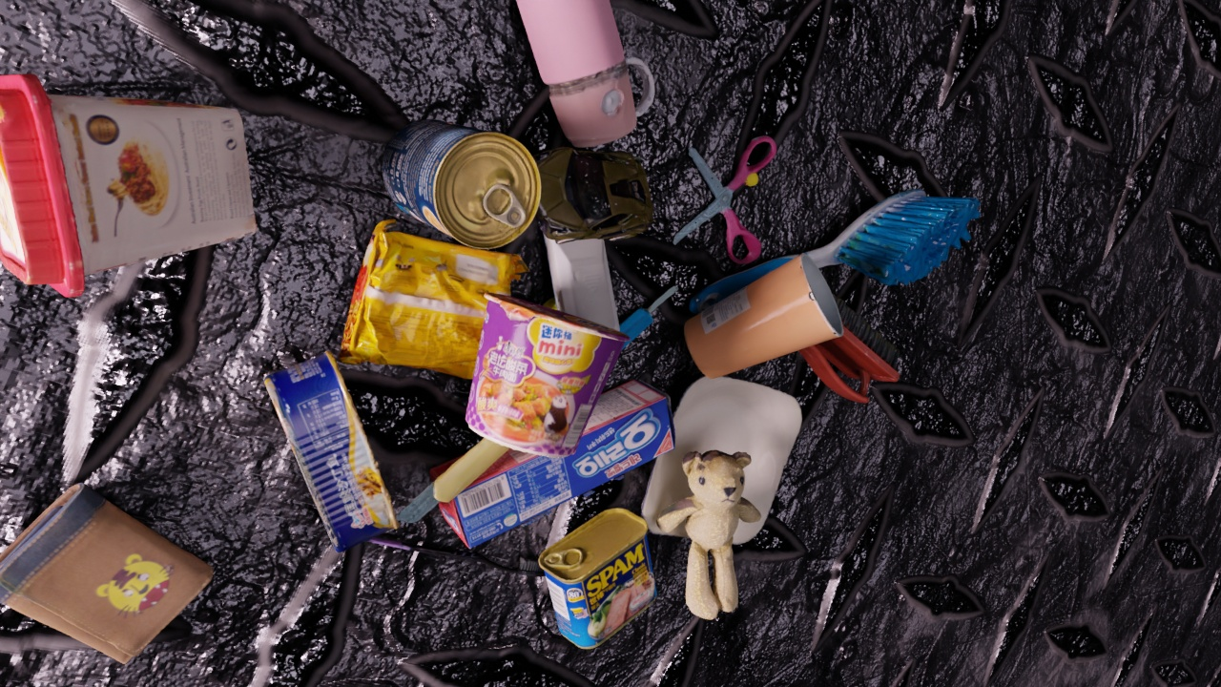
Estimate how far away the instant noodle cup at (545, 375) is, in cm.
63.8
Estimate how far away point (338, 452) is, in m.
0.608
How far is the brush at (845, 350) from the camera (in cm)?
87.7
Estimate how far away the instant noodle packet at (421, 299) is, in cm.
65.9
